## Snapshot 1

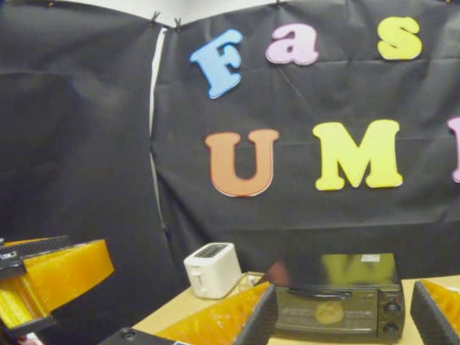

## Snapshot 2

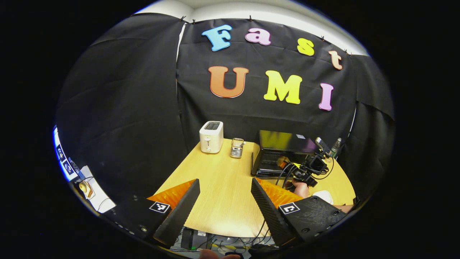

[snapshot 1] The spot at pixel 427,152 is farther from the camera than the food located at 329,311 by 31 centimeters.
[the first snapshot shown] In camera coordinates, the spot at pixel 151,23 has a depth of 110 centimeters.
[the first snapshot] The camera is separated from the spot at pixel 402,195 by 87 centimeters.
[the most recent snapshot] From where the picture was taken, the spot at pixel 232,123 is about 89 centimeters away.
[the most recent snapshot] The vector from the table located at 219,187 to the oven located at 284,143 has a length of 35 centimeters.
